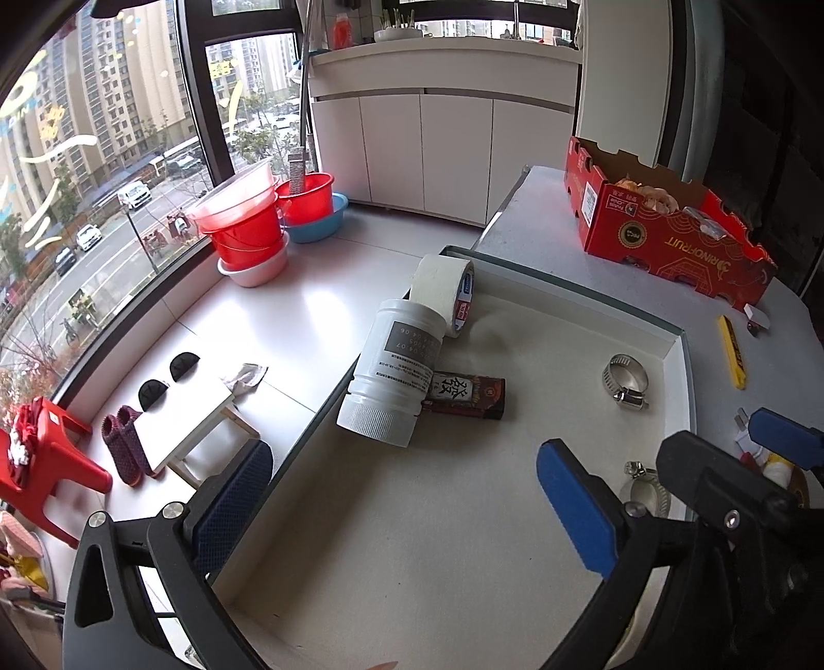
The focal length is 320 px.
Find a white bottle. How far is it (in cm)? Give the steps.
Location: (396, 364)
Edges: (370, 437), (419, 304)
Apparent size = sqrt((419 - 370)^2 + (437 - 304)^2) = 142 px
Real size: about 6.9 cm
Distance from the camera = focal length * real size / apparent size = 320 * 6.9 / 142 = 15.5 cm
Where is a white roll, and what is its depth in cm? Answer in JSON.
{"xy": [442, 282], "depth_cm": 18.3}
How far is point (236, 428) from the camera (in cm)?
77.4
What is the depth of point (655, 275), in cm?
27.0
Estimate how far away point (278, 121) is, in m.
1.140
